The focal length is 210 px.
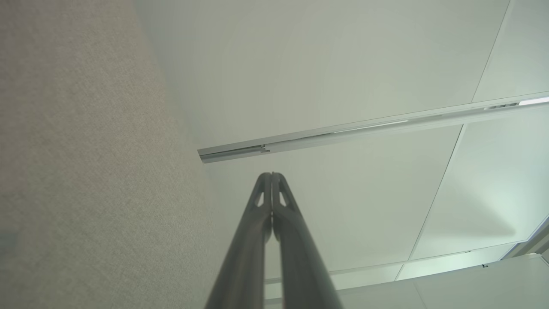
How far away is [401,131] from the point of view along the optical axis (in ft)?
2.56

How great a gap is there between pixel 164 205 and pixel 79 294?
125 mm

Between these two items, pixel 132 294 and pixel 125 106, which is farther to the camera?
pixel 125 106

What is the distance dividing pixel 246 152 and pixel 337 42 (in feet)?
1.53

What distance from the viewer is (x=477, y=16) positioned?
0.57 metres

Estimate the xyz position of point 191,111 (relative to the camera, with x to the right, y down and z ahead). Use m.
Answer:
(-0.267, -0.174, 0.680)

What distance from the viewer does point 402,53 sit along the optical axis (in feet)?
2.04

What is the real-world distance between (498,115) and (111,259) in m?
1.18

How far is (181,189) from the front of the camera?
1.016 ft

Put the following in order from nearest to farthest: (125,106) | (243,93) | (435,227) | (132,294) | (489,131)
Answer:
(132,294) < (125,106) < (243,93) < (489,131) < (435,227)

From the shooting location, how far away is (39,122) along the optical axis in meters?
0.13

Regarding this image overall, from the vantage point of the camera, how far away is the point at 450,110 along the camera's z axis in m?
0.74

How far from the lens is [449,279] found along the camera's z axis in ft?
4.61

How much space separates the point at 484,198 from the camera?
1031 mm

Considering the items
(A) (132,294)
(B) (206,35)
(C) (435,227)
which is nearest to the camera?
(A) (132,294)

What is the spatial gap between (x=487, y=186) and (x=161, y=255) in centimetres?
138.2

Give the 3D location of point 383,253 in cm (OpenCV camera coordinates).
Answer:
(65.3, 52.6, 123.7)

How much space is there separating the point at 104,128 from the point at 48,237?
0.10 metres

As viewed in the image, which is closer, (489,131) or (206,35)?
(206,35)

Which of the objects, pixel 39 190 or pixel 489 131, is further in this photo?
pixel 489 131

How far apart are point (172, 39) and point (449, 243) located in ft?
5.67

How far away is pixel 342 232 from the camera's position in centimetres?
110.0

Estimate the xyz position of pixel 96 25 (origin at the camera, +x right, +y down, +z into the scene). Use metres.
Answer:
(-0.175, -0.138, 0.197)
